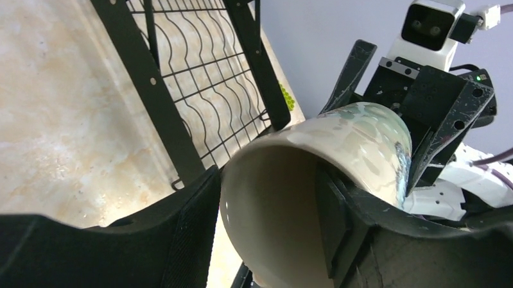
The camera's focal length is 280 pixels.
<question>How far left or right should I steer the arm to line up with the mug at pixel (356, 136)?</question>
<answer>right by 0.041 meters</answer>
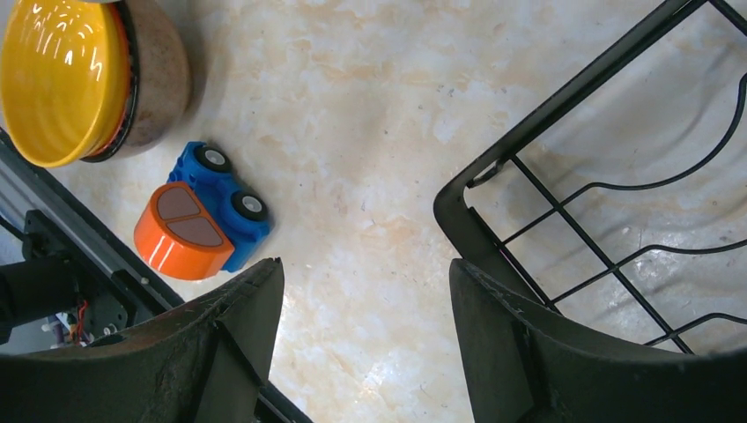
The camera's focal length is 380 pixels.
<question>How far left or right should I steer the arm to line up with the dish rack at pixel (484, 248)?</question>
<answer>right by 0.065 meters</answer>
